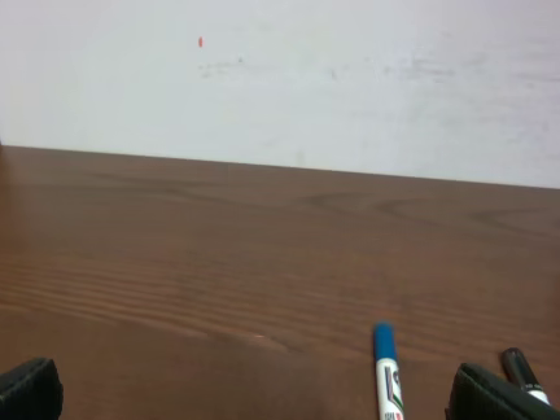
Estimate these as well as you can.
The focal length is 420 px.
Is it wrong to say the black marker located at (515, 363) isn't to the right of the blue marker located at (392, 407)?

yes

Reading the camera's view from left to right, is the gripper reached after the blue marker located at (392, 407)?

no

